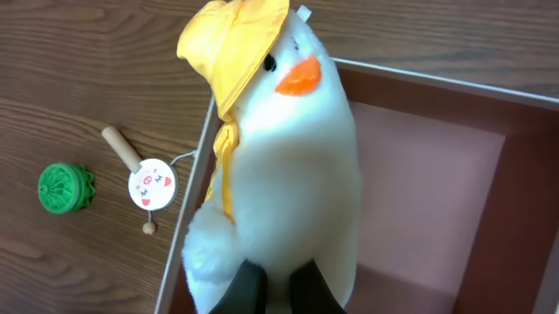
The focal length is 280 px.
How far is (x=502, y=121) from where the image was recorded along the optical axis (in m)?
0.176

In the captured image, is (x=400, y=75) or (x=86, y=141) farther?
(x=86, y=141)

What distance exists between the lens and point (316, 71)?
95 millimetres

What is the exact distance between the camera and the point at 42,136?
329mm

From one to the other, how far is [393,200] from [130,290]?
0.890 feet

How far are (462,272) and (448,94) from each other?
143mm

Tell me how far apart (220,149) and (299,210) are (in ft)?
0.113

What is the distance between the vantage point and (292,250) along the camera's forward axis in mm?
80

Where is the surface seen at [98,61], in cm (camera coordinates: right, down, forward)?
(-19.9, -10.5, 31.3)

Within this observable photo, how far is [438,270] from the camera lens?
21.6cm

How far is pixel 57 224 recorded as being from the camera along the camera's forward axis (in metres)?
0.317

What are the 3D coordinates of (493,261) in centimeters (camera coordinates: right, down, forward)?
(13.8, 6.7, 17.8)

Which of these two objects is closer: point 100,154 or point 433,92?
point 433,92

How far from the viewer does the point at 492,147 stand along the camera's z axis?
0.688 feet

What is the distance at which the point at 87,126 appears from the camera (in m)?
0.312

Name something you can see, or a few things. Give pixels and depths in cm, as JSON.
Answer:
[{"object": "white plush duck", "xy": [288, 174], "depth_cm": 8.6}]

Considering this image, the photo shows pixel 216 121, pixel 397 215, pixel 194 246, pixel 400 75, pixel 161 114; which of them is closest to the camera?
pixel 194 246
